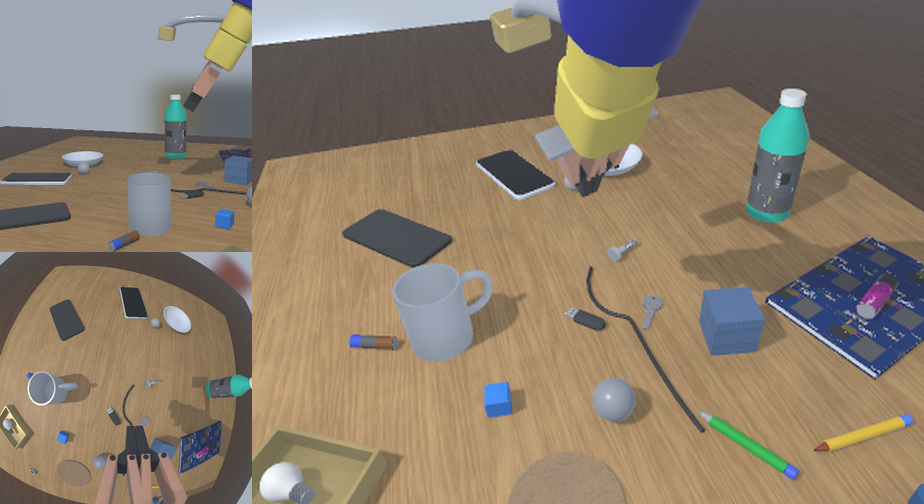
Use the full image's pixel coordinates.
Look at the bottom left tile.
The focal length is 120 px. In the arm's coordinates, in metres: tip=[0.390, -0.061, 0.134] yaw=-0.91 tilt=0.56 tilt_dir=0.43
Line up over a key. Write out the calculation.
Key: at (144, 421)
Going straight down, the gripper lands at: (117, 413)
Offset right in the image ≈ 0.072 m
Offset up in the image ≈ -0.023 m
Image right, in the arm's axes = (cos(yaw), sin(yaw)) = (cos(-0.91), sin(-0.91)) = (0.614, -0.790)
Image up, in the arm's axes = (-sin(yaw), cos(yaw)) = (0.790, 0.614)
Move = offset right × image right + offset up × image up = 0.072 × (0.614, -0.790) + (-0.023) × (0.790, 0.614) = (0.026, -0.071) m
Goal = tip + move = (0.390, -0.061) + (0.026, -0.071) = (0.416, -0.132) m
Length of the move = √(0.026² + (-0.071)²) = 0.076 m
Lined up already (within 0.02 m)? 0.076 ≥ 0.02, so no
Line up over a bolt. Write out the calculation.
Bolt: at (152, 382)
Going straight down, the gripper lands at: (117, 413)
Offset right in the image ≈ 0.089 m
Offset up in the image ≈ 0.077 m
Image right, in the arm's axes = (cos(yaw), sin(yaw)) = (cos(-0.91), sin(-0.91)) = (0.614, -0.790)
Image up, in the arm's axes = (-sin(yaw), cos(yaw)) = (0.790, 0.614)
Move = offset right × image right + offset up × image up = 0.089 × (0.614, -0.790) + 0.077 × (0.790, 0.614) = (0.115, -0.023) m
Goal = tip + move = (0.390, -0.061) + (0.115, -0.023) = (0.505, -0.084) m
Length of the move = √(0.115² + (-0.023)²) = 0.117 m
Lined up already (within 0.02 m)? 0.117 ≥ 0.02, so no
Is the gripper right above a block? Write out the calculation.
Block: at (163, 447)
Going straight down, the gripper lands at: (117, 413)
Offset right in the image ≈ 0.108 m
Offset up in the image ≈ -0.086 m
Image right, in the arm's axes = (cos(yaw), sin(yaw)) = (cos(-0.91), sin(-0.91)) = (0.614, -0.790)
Image up, in the arm's axes = (-sin(yaw), cos(yaw)) = (0.790, 0.614)
Move = offset right × image right + offset up × image up = 0.108 × (0.614, -0.790) + (-0.086) × (0.790, 0.614) = (-0.002, -0.138) m
Goal = tip + move = (0.390, -0.061) + (-0.002, -0.138) = (0.388, -0.199) m
Length of the move = √((-0.002)² + (-0.138)²) = 0.138 m
Lined up (within 0.02 m)? 0.138 ≥ 0.02, so no
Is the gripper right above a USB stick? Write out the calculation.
USB stick: at (113, 416)
Going straight down, the gripper lands at: (117, 413)
Offset right in the image ≈ -0.010 m
Offset up in the image ≈ -0.008 m
Image right, in the arm's axes = (cos(yaw), sin(yaw)) = (cos(-0.91), sin(-0.91)) = (0.614, -0.790)
Image up, in the arm's axes = (-sin(yaw), cos(yaw)) = (0.790, 0.614)
Move = offset right × image right + offset up × image up = -0.010 × (0.614, -0.790) + (-0.008) × (0.790, 0.614) = (-0.012, 0.003) m
Goal = tip + move = (0.390, -0.061) + (-0.012, 0.003) = (0.378, -0.058) m
Length of the move = √((-0.012)² + 0.003²) = 0.012 m
Lined up (within 0.02 m)? 0.012 < 0.02, so yes
